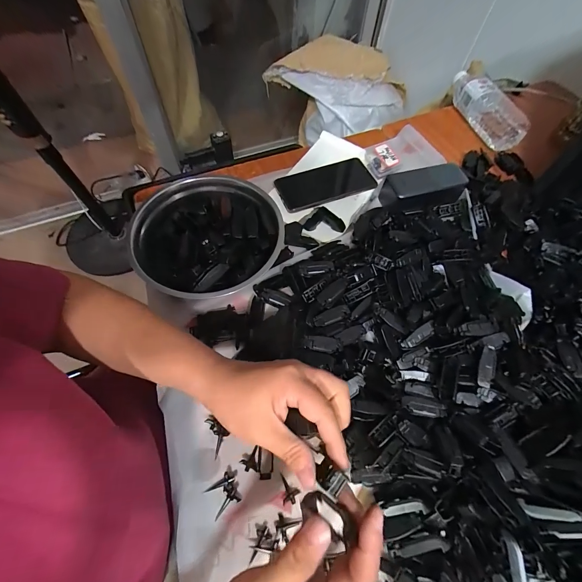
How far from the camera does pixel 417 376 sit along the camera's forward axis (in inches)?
14.31

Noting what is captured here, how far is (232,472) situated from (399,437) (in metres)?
0.18

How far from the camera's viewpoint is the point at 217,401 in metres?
0.24

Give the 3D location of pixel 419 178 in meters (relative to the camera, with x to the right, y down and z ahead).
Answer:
(0.207, -0.182, 0.481)

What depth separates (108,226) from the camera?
105.7 centimetres

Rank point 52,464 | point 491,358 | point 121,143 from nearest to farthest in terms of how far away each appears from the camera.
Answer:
point 52,464 < point 491,358 < point 121,143

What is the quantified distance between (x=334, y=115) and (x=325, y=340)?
983 millimetres

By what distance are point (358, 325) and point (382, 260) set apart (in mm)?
95

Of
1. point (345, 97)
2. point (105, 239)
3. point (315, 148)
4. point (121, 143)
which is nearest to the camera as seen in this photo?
point (315, 148)

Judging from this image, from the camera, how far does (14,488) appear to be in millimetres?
165

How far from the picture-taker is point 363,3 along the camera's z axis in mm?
1017

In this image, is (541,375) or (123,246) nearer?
(541,375)

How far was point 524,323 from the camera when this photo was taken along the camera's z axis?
0.40 meters

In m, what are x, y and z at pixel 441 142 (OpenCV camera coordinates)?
(0.284, -0.282, 0.563)

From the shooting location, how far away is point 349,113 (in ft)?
3.44

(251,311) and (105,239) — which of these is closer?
(251,311)

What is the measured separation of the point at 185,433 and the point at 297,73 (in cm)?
111.5

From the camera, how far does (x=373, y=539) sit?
0.17m

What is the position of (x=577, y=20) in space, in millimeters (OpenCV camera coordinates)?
(785, -739, 814)

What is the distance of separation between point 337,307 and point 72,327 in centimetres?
28.1

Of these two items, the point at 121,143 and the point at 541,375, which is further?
the point at 121,143

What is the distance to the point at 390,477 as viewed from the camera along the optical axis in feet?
1.02

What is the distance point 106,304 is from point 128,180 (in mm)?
1121
